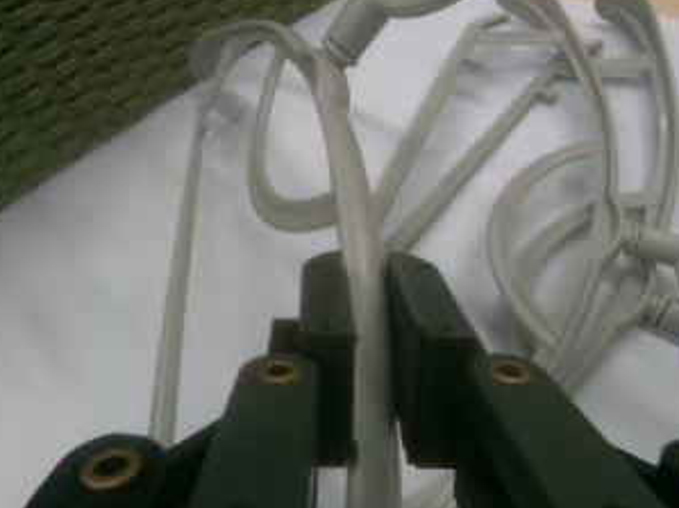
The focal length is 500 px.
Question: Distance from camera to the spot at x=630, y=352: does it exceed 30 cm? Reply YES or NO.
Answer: NO

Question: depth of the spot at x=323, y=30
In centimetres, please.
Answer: 38.6 cm

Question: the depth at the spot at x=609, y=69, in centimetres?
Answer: 28.8 cm

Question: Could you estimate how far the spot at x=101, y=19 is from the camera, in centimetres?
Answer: 29.7 cm

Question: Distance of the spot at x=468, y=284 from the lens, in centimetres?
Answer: 22.3 cm

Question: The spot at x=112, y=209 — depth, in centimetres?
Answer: 29.3 cm

